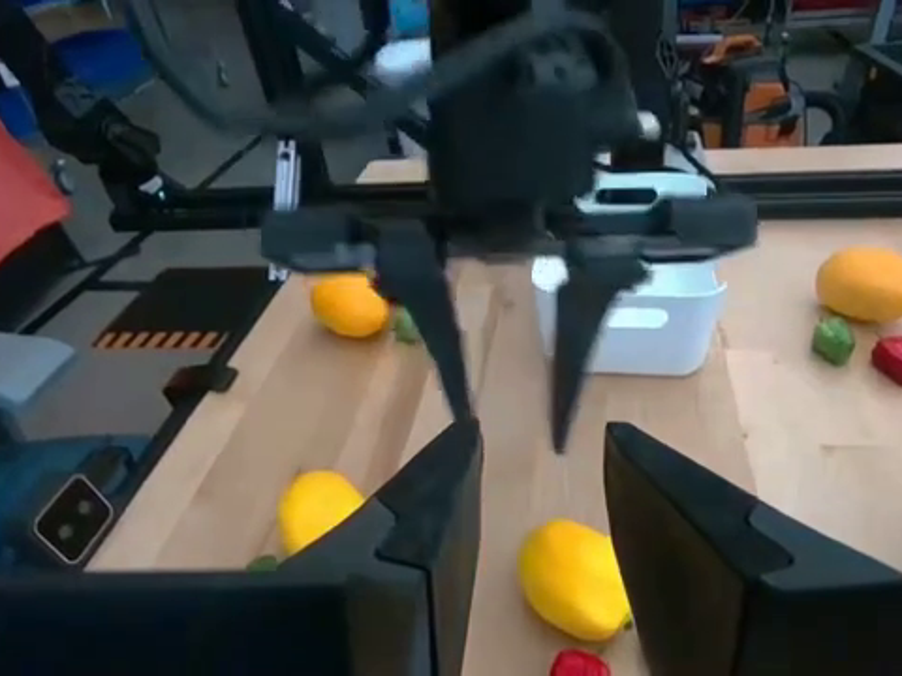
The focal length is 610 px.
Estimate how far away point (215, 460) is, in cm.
44.4
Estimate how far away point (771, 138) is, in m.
2.067
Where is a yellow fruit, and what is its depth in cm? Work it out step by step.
Position in the image: (872, 290)
Edge pixels: (871, 248), (871, 322)
Apparent span = 322 − 248 = 74 px
Real span ≈ 5.8 cm
Depth = focal length × real span ÷ apparent span = 610 × 5.8 ÷ 74 = 47.8 cm
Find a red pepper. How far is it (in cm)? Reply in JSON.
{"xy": [897, 359], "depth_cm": 43.4}
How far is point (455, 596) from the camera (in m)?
0.076
